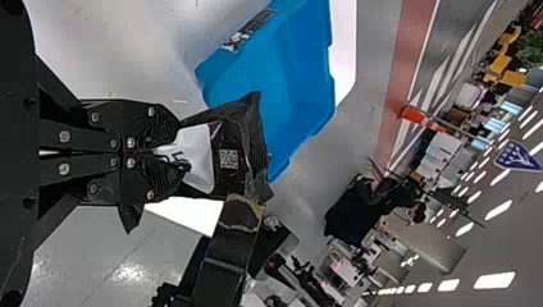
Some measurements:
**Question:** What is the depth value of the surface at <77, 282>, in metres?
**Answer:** Estimated at 1.535 m.

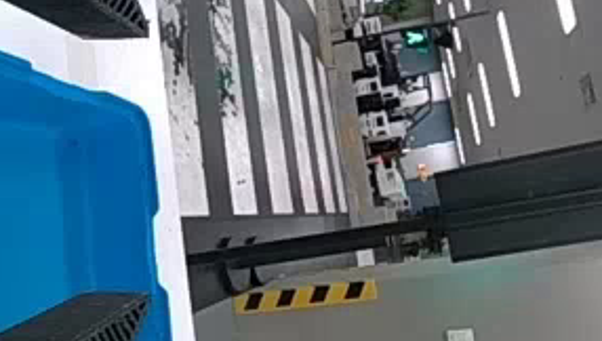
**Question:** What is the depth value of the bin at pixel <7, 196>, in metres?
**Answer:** Estimated at 0.417 m.

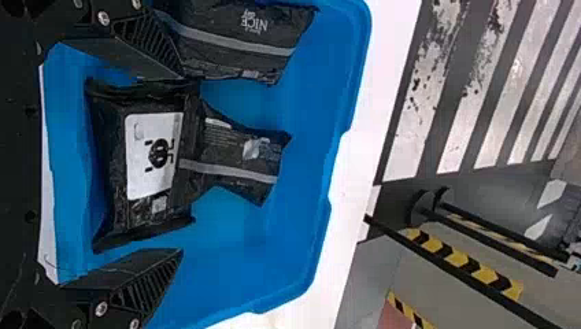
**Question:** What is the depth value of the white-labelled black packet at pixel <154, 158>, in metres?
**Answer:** Estimated at 0.227 m.

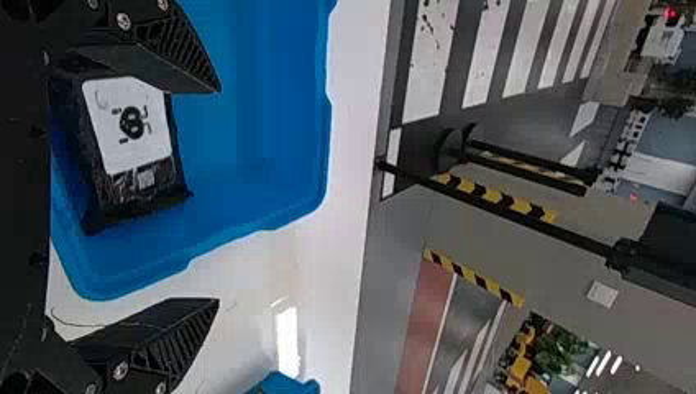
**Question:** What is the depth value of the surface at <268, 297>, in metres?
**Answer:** Estimated at 0.503 m.

